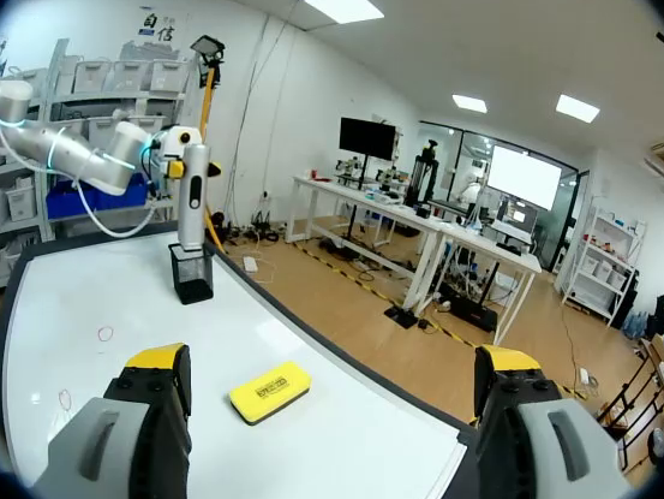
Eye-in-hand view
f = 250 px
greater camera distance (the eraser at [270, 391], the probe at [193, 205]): the probe
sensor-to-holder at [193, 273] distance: 0.42 m
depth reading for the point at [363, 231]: 3.74 m
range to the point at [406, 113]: 4.80 m
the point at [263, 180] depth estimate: 2.92 m
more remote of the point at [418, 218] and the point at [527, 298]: the point at [527, 298]
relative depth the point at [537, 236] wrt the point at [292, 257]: 1.59 m
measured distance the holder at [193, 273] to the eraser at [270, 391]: 0.26 m
